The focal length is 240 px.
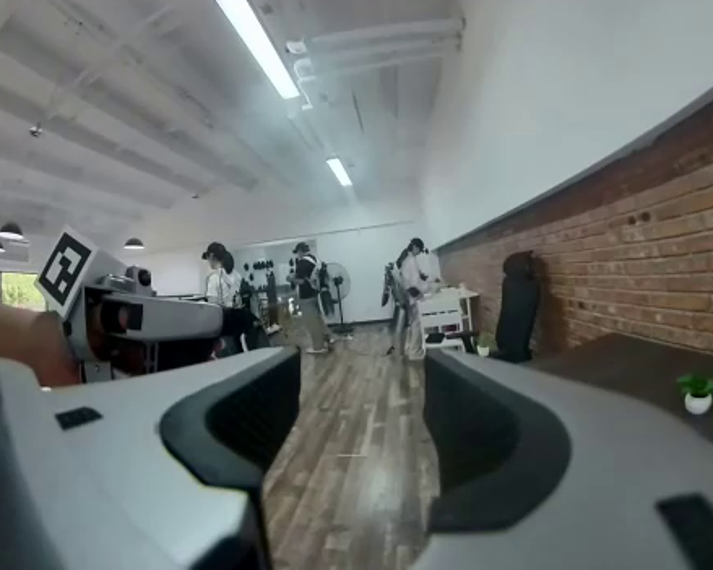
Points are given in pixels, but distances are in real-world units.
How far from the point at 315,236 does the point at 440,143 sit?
9.992ft

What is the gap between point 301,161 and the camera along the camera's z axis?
3.985m

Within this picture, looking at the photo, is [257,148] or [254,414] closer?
[254,414]

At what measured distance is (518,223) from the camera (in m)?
1.461

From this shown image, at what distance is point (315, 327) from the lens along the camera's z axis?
3711 mm

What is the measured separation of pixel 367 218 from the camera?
4.690 m

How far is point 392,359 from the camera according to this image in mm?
3161

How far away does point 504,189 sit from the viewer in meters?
1.326

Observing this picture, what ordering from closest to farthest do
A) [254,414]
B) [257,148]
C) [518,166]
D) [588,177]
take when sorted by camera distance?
[254,414] → [588,177] → [518,166] → [257,148]

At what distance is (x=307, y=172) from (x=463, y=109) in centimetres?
354.2

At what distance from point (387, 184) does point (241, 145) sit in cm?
284.2

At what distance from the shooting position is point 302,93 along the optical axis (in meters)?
1.706

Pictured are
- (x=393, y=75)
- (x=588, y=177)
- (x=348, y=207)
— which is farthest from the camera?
(x=348, y=207)

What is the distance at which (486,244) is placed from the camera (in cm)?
216.1

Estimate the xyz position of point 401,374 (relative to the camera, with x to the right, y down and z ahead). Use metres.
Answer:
(0.489, 0.992, 2.688)

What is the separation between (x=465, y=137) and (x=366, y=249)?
322.7 cm

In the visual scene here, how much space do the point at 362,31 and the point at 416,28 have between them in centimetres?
38.1

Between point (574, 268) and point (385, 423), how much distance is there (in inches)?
64.19

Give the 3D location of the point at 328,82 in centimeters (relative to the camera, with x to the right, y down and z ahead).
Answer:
(-26.9, -181.3, 172.5)

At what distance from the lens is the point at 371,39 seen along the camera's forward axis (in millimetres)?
1184

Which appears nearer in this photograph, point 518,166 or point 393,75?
point 518,166

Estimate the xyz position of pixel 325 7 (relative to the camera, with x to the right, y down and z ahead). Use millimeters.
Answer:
(-263, -2071, 1113)

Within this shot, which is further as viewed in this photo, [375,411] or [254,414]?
[375,411]
